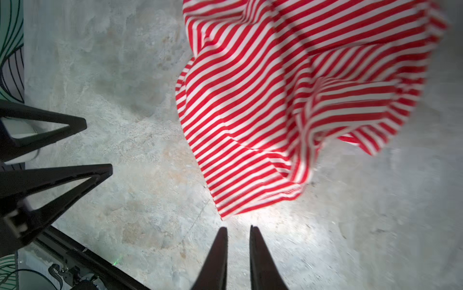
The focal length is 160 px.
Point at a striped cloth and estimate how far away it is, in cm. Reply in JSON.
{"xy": [298, 74], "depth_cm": 17.8}
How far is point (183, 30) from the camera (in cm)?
22.8
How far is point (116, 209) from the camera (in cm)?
30.3
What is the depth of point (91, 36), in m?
0.279
